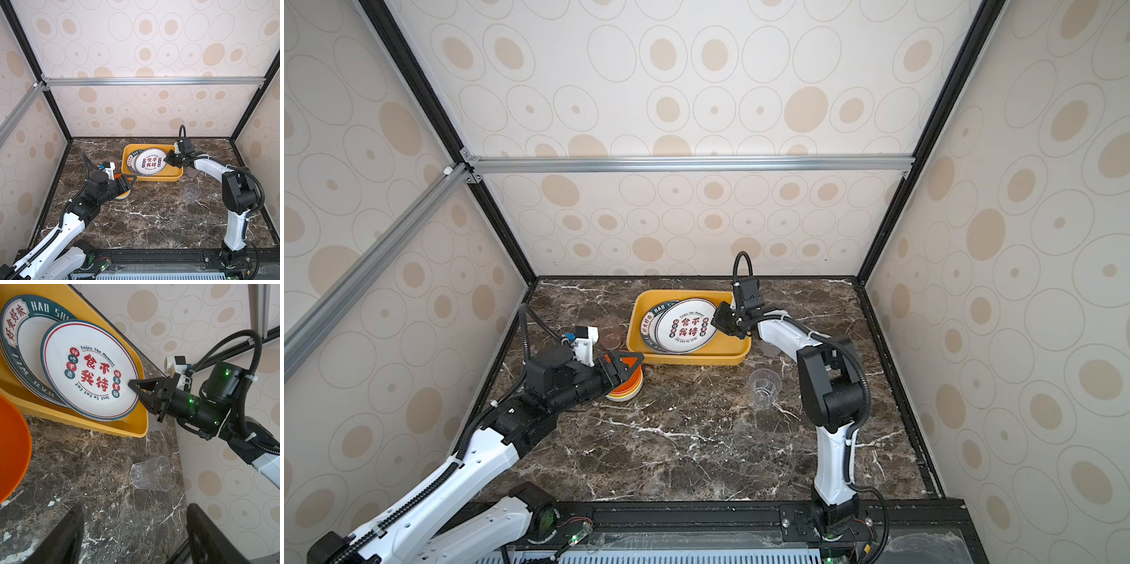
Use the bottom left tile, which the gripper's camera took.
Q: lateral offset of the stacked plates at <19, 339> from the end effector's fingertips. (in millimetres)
178 millimetres to the left, roughly.
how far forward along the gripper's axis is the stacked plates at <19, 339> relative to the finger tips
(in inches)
About 8.6 inches, forward only.
